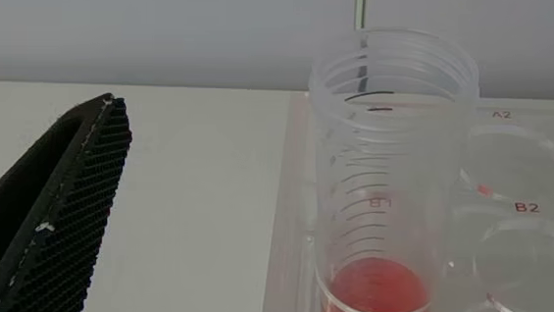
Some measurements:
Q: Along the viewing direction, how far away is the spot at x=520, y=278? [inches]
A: 8.4
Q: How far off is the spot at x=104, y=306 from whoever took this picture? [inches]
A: 8.8
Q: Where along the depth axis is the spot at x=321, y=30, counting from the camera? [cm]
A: 29.9
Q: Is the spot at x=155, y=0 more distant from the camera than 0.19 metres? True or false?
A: True
